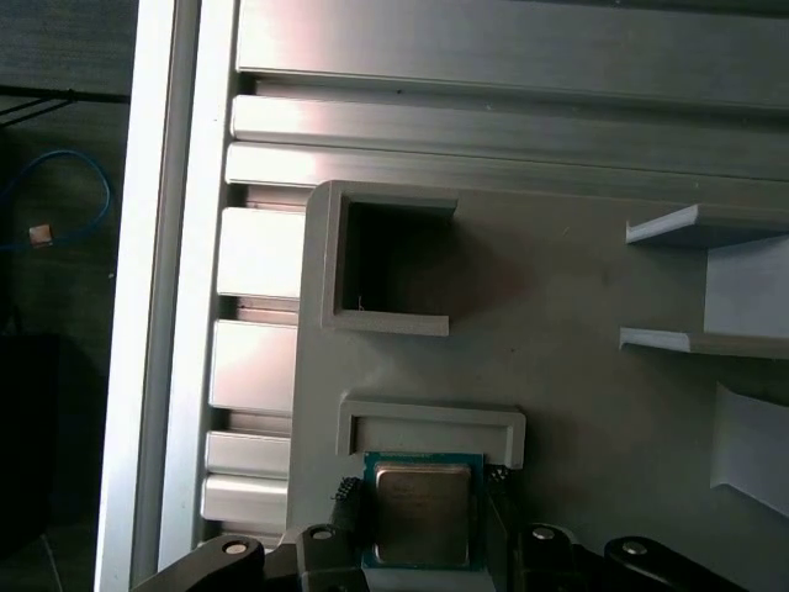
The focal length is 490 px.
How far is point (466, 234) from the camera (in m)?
0.164
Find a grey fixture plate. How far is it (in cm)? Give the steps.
Pixel: (538, 280)
Opposite edges: (297, 366), (715, 395)
Apparent size = sqrt((715 - 297)**2 + (395 - 366)**2) = 419 px
Physical size ~ 14.0 cm
Depth = focal length * physical size / apparent size = 490 * 14.0 / 419 = 16.4 cm
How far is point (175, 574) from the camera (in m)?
0.094
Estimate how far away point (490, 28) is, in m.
0.170
